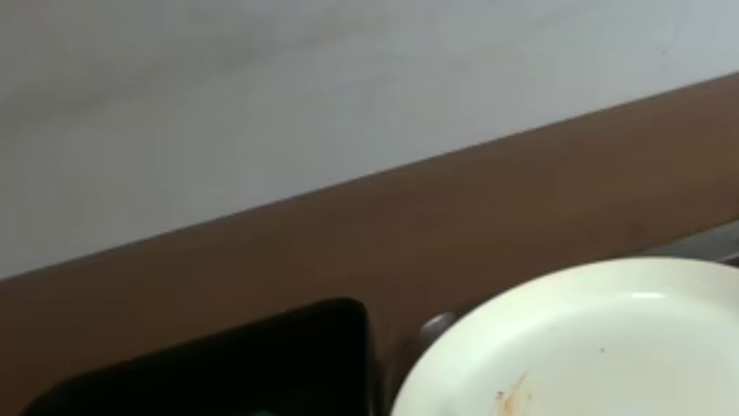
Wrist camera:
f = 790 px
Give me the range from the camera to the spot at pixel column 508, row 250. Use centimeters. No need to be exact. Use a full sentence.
Seen from the camera, the spot at pixel column 508, row 250 lies at a depth of 46 centimeters.
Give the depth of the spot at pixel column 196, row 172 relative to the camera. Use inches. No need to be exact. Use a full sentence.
The camera sees the spot at pixel column 196, row 172 at a depth of 26 inches.
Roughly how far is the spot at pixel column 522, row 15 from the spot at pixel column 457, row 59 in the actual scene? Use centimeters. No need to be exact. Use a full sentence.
From the spot at pixel column 522, row 15 to the spot at pixel column 457, row 59 it is 6 centimeters.
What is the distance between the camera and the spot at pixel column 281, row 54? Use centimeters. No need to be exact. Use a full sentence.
Measured from the camera, the spot at pixel column 281, row 54 is 61 centimeters away.
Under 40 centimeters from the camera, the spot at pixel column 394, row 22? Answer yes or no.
No
